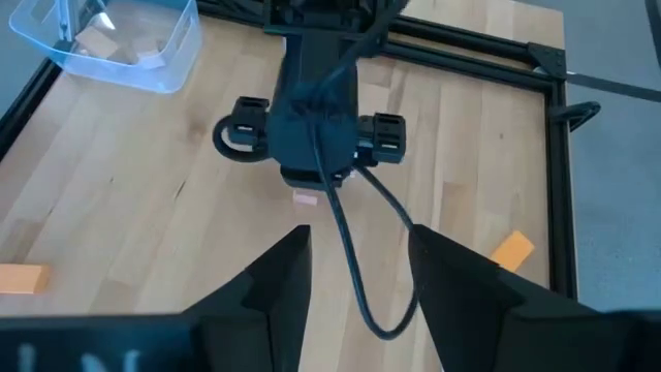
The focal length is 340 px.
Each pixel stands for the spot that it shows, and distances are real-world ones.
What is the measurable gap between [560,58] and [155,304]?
679mm

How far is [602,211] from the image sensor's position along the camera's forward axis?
4.563ft

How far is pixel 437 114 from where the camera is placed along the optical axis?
1.649 feet

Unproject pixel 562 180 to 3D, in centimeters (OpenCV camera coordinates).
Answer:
(32.4, -0.7, 46.3)

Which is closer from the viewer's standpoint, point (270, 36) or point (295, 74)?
point (295, 74)

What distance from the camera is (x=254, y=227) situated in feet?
1.375

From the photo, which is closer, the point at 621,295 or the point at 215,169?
the point at 215,169

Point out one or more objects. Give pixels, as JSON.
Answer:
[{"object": "tan block", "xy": [306, 196]}]

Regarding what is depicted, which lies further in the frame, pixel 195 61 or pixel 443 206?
pixel 195 61

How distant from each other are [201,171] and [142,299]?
168 millimetres

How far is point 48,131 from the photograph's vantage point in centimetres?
44.7

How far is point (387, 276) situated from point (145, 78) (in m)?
0.418

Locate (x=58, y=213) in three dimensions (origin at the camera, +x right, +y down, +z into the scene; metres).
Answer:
(-0.335, 0.034, 0.408)

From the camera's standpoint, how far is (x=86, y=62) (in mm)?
441

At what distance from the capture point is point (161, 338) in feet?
0.115

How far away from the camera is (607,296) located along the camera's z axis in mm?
1264

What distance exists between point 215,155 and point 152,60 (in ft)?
0.464

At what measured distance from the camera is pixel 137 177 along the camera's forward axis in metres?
0.432
